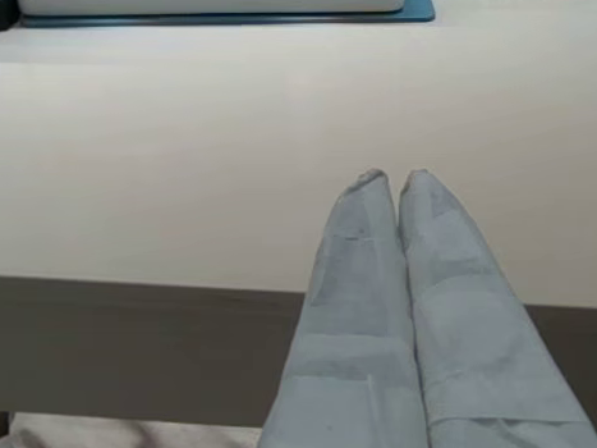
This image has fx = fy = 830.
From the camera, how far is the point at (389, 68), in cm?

It's about 52.2 centimetres away.

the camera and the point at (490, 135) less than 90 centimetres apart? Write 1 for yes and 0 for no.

1

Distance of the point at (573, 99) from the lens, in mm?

The depth is 486 millimetres.

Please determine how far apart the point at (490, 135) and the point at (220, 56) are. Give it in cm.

~18.7 centimetres

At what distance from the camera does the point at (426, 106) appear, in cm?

About 48.0 centimetres.

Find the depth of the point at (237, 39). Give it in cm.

Somewhere near 56.3 centimetres.

